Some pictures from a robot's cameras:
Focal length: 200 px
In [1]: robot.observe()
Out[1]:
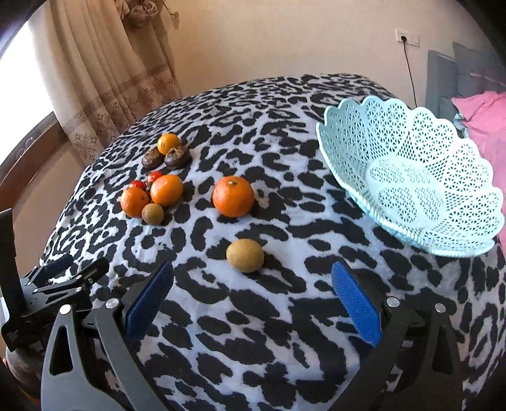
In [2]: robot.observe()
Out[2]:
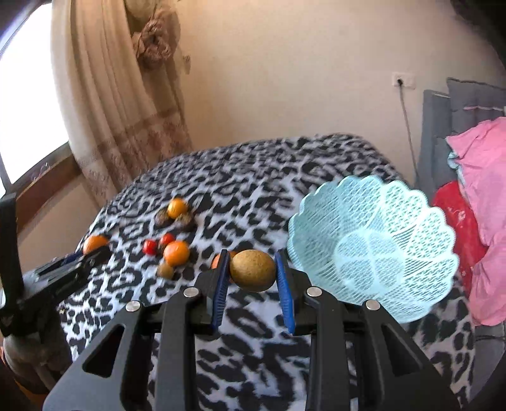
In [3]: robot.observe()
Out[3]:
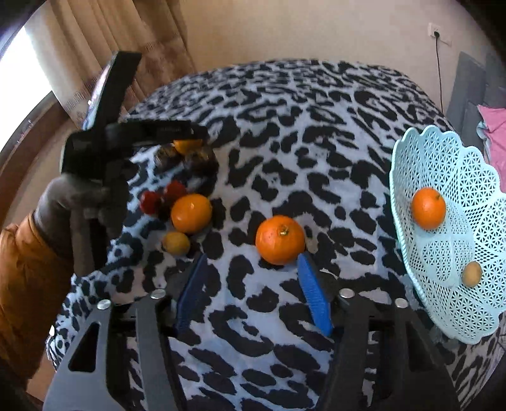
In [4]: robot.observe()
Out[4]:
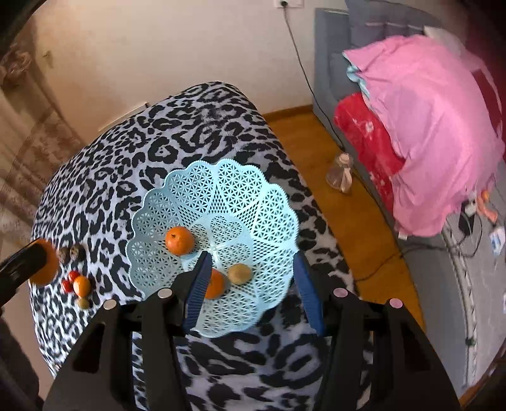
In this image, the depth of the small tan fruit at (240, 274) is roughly 8.7 in.
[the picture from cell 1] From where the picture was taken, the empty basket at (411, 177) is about 6.3 in away.
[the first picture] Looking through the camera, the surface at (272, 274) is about 5.7 in away.
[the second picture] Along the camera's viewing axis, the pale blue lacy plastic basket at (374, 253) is 8.5 in out.
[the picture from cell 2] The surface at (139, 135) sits 36.1 in from the camera.
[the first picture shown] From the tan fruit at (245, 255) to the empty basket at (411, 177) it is 7.8 in.
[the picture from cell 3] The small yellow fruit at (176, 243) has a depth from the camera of 6.7 in.
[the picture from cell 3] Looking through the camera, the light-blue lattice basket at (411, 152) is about 5.5 in away.
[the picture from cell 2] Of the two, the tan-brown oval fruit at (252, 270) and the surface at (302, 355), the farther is the surface at (302, 355).
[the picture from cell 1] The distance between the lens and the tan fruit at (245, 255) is 5.5 in.
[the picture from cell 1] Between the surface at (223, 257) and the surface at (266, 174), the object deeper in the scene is the surface at (266, 174).
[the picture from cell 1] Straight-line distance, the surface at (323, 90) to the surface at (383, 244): 13.7 in.
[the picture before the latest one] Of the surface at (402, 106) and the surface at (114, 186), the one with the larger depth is the surface at (402, 106).
